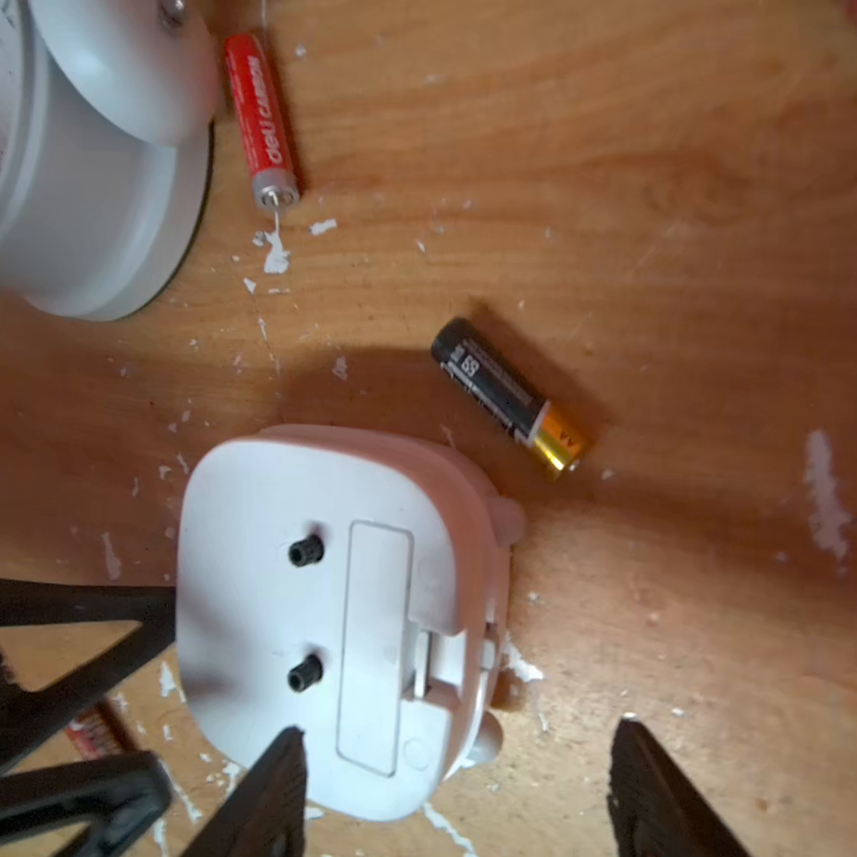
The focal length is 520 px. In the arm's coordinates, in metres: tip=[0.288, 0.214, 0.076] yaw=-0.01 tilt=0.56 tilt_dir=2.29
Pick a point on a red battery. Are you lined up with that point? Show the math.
Red battery: pixel (259, 111)
Going straight down, the gripper lands at: (547, 633)
Gap right in the image ≈ -0.089 m
Gap up in the image ≈ 0.145 m
Image right, in the arm's axes = (cos(yaw), sin(yaw)) = (cos(-0.01), sin(-0.01)) = (1.000, -0.010)
Image up, in the arm's axes = (-sin(yaw), cos(yaw)) = (0.010, 1.000)
Move = gap right × image right + gap up × image up = -0.089 × (1.000, -0.010) + 0.145 × (0.010, 1.000) = (-0.088, 0.146) m
New position = tip + move = (0.288, 0.214) + (-0.088, 0.146) = (0.200, 0.360) m
Distance to move = √((-0.088)² + 0.146²) = 0.170 m
Lined up (within 0.02 m)? 0.170 ≥ 0.02, so no
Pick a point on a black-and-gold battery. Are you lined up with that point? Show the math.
Black-and-gold battery: pixel (472, 361)
Going straight down, the gripper lands at: (547, 633)
Gap right in the image ≈ -0.018 m
Gap up in the image ≈ 0.072 m
Image right, in the arm's axes = (cos(yaw), sin(yaw)) = (cos(-0.01), sin(-0.01)) = (1.000, -0.010)
Image up, in the arm's axes = (-sin(yaw), cos(yaw)) = (0.010, 1.000)
Move = gap right × image right + gap up × image up = -0.018 × (1.000, -0.010) + 0.072 × (0.010, 1.000) = (-0.017, 0.072) m
New position = tip + move = (0.288, 0.214) + (-0.017, 0.072) = (0.271, 0.286) m
Distance to move = √((-0.017)² + 0.072²) = 0.074 m
Lined up (within 0.02 m)? 0.074 ≥ 0.02, so no
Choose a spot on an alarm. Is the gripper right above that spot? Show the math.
Alarm: pixel (26, 118)
Going straight down, the gripper lands at: (547, 633)
Gap right in the image ≈ -0.131 m
Gap up in the image ≈ 0.131 m
Image right, in the arm's axes = (cos(yaw), sin(yaw)) = (cos(-0.01), sin(-0.01)) = (1.000, -0.010)
Image up, in the arm's axes = (-sin(yaw), cos(yaw)) = (0.010, 1.000)
Move = gap right × image right + gap up × image up = -0.131 × (1.000, -0.010) + 0.131 × (0.010, 1.000) = (-0.130, 0.132) m
New position = tip + move = (0.288, 0.214) + (-0.130, 0.132) = (0.158, 0.346) m
Distance to move = √((-0.130)² + 0.132²) = 0.185 m
Lined up (within 0.02 m)? 0.185 ≥ 0.02, so no
